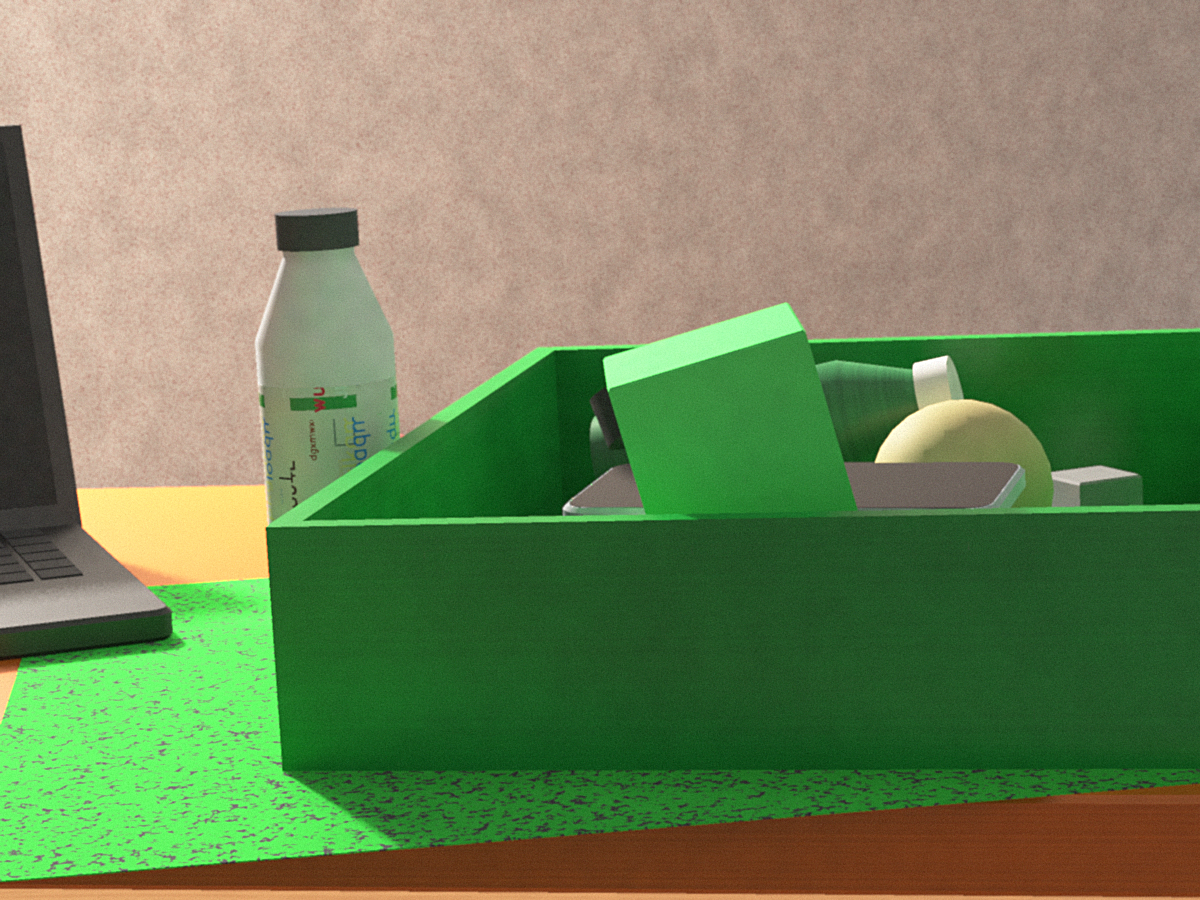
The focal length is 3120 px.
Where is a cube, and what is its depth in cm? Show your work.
Position in the image: (729, 420)
Opposite edges: (630, 463), (826, 405)
Apparent size = sqrt((826 - 630)^2 + (463 - 405)^2) = 204 px
Actual size: about 6.2 cm
Depth = focal length * actual size / apparent size = 3120 * 6.2 / 204 = 94.8 cm
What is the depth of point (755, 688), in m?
0.909
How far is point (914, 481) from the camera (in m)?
1.030
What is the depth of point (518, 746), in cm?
92.6
